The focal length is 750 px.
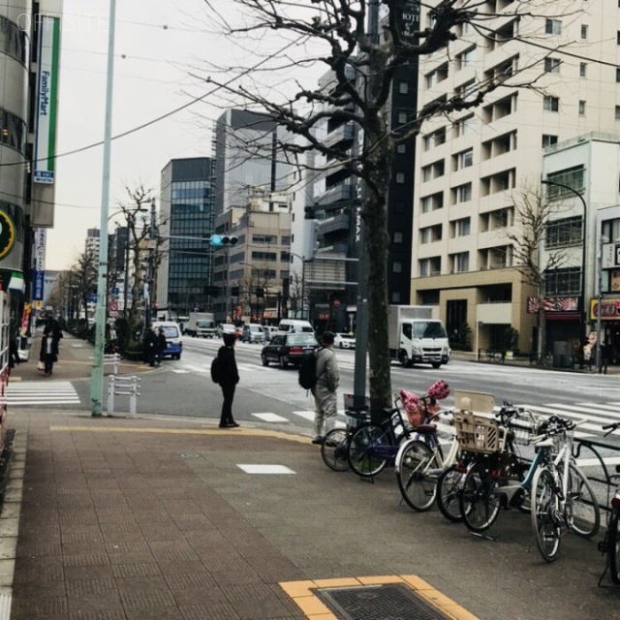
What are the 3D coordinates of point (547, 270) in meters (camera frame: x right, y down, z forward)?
(17.05, -2.81, 53.91)

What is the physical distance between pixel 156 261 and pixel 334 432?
46391 millimetres

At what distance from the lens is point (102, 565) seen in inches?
214

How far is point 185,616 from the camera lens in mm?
4535

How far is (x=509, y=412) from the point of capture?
744cm

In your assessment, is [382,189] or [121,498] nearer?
[121,498]

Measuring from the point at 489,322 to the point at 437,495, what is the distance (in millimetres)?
57270

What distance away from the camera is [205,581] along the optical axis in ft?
17.0

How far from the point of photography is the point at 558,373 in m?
38.4

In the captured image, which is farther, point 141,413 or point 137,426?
point 141,413

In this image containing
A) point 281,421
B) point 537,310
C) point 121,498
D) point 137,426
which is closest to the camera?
point 121,498

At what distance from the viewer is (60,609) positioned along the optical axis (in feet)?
15.0

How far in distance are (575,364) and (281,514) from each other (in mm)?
41664

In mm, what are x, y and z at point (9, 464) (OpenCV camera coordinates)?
(-3635, 1867, 9086)

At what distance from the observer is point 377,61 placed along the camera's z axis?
11133mm

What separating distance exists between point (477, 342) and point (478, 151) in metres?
16.3

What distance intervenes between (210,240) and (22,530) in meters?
26.6

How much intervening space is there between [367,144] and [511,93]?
49.2 metres

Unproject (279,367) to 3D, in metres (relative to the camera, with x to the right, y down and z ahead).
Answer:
(-1.42, 2.69, 35.09)

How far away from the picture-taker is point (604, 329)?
165 ft

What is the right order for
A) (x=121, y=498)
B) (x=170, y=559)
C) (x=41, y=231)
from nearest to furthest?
1. (x=170, y=559)
2. (x=121, y=498)
3. (x=41, y=231)

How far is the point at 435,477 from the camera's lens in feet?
25.2

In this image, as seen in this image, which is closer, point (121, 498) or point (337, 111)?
point (121, 498)
